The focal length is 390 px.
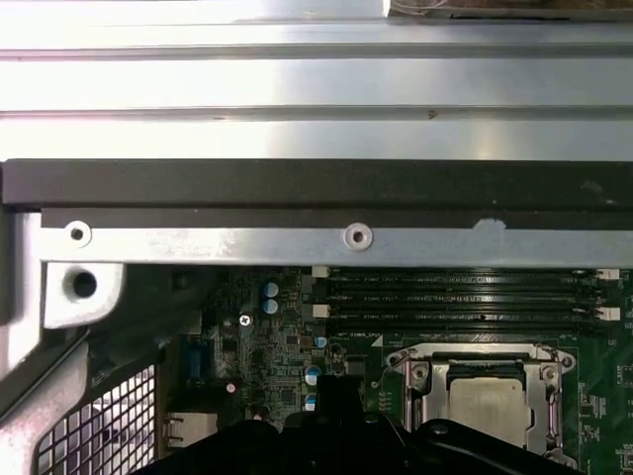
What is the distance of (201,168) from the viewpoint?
68 millimetres

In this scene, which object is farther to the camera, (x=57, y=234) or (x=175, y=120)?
(x=175, y=120)

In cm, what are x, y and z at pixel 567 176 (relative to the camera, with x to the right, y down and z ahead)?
(4.3, -1.1, 6.7)

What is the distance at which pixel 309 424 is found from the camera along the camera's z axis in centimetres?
11.1

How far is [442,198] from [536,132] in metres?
0.218

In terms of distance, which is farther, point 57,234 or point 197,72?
point 197,72

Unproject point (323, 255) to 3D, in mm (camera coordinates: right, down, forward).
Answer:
(2, 2, 69)

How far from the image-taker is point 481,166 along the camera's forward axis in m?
0.067

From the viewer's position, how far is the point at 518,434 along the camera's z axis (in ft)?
0.670

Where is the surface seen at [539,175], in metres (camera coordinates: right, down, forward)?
(0.039, -0.011, 0.067)

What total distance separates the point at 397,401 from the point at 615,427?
11.9 cm

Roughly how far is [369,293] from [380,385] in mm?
51

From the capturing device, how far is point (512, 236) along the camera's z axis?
2.68 inches

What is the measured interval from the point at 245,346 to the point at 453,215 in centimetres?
17.2

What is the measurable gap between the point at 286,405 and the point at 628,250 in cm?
18.5

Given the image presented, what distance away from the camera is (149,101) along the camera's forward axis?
24.5cm

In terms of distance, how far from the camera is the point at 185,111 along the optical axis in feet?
0.802

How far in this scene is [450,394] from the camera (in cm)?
20.6

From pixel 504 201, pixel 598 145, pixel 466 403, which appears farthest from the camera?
pixel 598 145

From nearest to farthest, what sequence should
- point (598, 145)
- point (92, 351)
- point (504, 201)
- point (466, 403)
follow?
point (504, 201)
point (92, 351)
point (466, 403)
point (598, 145)

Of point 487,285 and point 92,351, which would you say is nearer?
point 92,351

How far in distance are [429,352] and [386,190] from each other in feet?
0.553

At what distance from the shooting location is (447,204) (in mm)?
67
